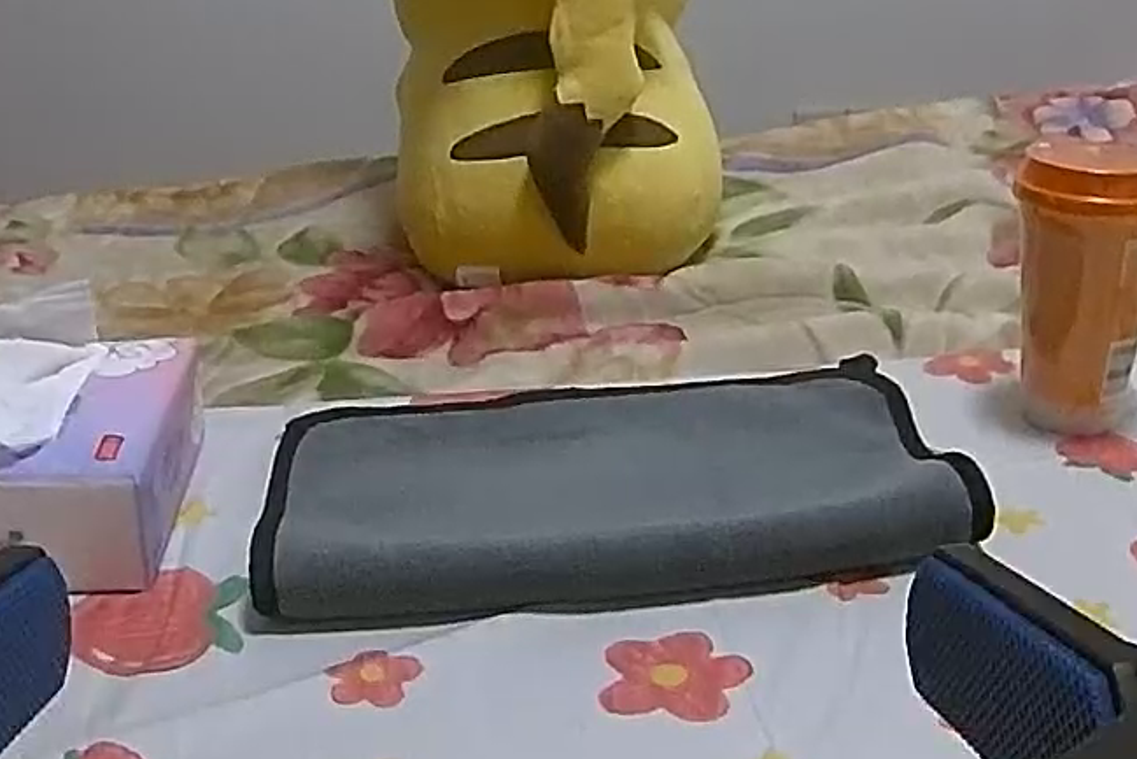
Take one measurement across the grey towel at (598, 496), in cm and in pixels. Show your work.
True size ≈ 30.1 cm
Opposite edges: (256, 531), (967, 460)
Apparent size = √((967 − 256)² + (531 − 460)²) = 715 px
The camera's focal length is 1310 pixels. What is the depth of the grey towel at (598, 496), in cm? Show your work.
Distance from the camera = focal length × true size ÷ apparent size = 1310 × 30.1 ÷ 715 = 55.1 cm
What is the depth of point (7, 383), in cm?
56.0
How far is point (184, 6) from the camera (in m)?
1.858
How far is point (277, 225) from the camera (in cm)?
108.2
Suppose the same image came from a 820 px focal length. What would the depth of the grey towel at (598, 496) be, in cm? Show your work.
Distance from the camera = focal length × true size ÷ apparent size = 820 × 30.1 ÷ 715 = 34.5 cm
